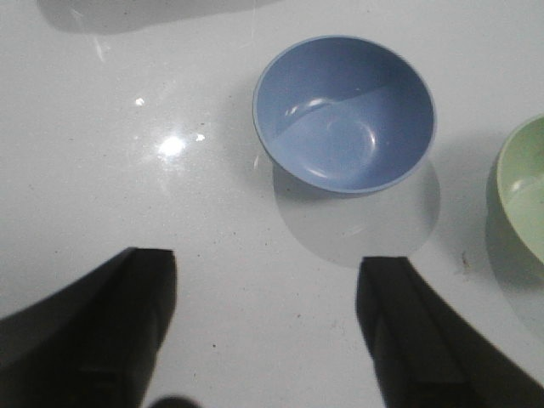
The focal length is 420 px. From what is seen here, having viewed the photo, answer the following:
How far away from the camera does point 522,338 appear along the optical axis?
29.8 centimetres

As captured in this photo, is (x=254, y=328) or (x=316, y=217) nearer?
(x=254, y=328)

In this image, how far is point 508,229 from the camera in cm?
27.4

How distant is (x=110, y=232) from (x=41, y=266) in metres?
0.053

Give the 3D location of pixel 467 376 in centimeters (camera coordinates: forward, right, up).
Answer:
(7.2, 3.3, -3.3)

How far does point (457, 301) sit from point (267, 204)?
6.23 inches

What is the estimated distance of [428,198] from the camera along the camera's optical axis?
1.114 ft

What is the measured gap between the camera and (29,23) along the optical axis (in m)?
0.404

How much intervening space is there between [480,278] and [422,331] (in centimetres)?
26.7

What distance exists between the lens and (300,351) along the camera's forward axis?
0.956 feet

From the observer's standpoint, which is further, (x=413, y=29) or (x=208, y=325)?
(x=413, y=29)

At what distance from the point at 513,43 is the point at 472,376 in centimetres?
42.5

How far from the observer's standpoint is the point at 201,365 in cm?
28.6

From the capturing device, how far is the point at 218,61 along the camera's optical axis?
391 mm

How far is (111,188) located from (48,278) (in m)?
0.080

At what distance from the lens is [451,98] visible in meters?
0.379

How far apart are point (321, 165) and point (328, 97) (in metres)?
0.062

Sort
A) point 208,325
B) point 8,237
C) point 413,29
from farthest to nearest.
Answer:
1. point 413,29
2. point 8,237
3. point 208,325

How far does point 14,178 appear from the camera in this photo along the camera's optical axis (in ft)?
1.108

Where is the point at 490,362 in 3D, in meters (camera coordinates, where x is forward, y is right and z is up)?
(0.075, 0.039, -0.032)

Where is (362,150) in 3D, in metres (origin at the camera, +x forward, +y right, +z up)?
(0.352, 0.076, 0.029)

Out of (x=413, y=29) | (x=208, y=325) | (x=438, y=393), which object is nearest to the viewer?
(x=438, y=393)

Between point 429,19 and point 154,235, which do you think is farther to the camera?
point 429,19
